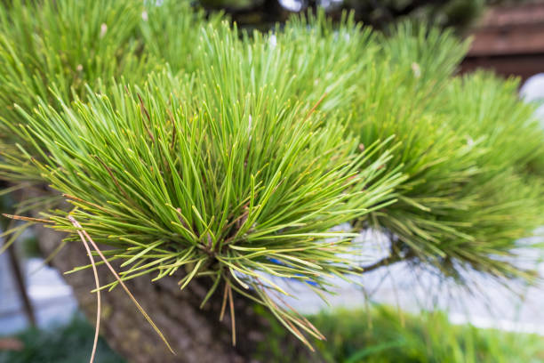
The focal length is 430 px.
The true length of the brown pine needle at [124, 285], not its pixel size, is 8cm.
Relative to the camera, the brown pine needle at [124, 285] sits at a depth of 20cm.
